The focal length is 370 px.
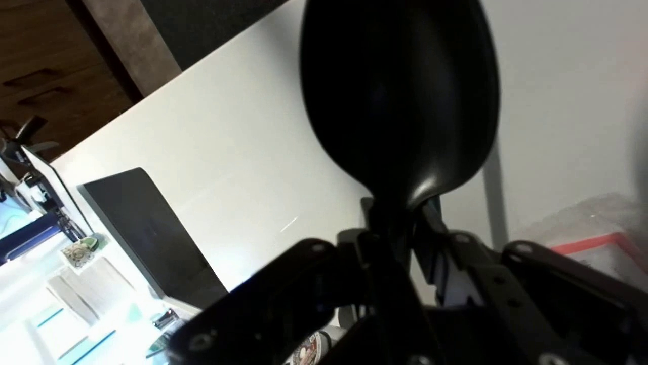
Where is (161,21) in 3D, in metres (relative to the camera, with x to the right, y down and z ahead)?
(-0.863, -0.848, 1.943)

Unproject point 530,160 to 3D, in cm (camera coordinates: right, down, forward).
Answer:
(11.7, -1.3, 21.3)

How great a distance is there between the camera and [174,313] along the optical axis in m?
1.17

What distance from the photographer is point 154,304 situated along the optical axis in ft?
4.17

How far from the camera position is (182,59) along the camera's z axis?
79.45 inches

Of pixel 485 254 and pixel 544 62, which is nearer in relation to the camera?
pixel 485 254

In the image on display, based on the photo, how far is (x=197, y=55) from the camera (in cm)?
192.4

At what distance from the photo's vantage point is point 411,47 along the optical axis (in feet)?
0.44

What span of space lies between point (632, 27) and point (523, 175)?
8.9 centimetres

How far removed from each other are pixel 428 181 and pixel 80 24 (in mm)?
2885

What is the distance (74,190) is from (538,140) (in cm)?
123.0

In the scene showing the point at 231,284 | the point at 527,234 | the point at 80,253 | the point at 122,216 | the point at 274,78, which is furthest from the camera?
the point at 80,253

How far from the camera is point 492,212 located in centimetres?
24.6

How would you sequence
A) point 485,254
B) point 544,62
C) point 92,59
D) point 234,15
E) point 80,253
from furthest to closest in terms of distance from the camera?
point 92,59 > point 234,15 > point 80,253 > point 544,62 > point 485,254

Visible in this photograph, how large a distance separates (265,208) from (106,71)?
8.322 feet

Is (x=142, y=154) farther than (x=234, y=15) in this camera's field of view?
No

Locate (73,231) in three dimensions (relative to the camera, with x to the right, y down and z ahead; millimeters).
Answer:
(-920, 175, 1354)

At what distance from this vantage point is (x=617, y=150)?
0.603 feet

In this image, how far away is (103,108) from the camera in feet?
7.92

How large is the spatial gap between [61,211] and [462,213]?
1.54 metres

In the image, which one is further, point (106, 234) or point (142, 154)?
point (106, 234)

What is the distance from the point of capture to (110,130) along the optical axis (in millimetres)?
622

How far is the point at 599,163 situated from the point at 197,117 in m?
0.37
